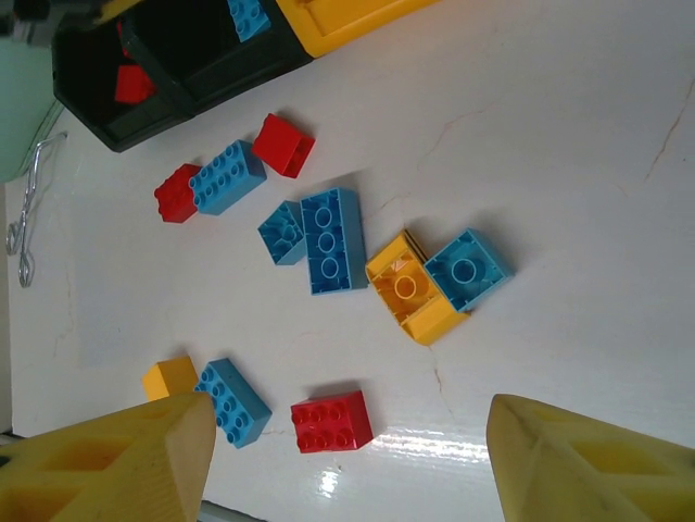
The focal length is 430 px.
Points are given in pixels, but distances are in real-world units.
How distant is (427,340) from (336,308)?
2.92 inches

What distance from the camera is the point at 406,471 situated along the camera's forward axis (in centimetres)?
25.9

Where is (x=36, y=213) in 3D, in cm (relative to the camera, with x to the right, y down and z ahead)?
(-42.0, -6.4, 57.4)

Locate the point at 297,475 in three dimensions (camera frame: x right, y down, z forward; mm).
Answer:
(-35, 156, 309)

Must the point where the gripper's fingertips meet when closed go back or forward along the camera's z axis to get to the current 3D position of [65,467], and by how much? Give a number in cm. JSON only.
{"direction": "back", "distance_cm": 2.7}

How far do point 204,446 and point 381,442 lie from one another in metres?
0.20

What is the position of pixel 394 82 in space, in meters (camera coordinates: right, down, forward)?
(0.031, -0.111, 0.265)

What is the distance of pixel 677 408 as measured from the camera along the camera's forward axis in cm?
18.5

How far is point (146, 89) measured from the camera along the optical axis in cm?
37.0

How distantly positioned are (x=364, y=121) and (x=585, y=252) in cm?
15.3

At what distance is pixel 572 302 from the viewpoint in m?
0.21

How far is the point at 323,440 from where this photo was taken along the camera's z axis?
0.886 feet

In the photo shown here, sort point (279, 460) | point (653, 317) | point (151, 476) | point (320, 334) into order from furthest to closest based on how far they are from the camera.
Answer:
point (279, 460)
point (320, 334)
point (653, 317)
point (151, 476)

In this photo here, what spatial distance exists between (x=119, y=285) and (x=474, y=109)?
15.48 inches

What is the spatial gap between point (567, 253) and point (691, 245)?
48 mm

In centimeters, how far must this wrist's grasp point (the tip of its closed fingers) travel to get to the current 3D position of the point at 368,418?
19.3

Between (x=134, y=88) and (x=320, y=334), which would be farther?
(x=134, y=88)

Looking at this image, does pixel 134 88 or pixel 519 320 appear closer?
pixel 519 320

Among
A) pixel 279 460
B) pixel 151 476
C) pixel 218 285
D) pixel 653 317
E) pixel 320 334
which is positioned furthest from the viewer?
pixel 218 285

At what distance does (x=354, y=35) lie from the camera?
0.25m

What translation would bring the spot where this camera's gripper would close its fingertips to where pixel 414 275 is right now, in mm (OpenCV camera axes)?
(37, -25, 143)

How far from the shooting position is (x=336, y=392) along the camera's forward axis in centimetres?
28.9

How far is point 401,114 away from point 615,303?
0.515 feet

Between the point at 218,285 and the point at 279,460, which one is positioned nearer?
the point at 279,460

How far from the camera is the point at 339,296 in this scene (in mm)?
288

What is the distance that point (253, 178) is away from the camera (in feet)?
1.04

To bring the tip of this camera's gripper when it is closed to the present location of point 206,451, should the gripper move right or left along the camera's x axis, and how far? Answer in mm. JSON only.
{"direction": "left", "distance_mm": 31}
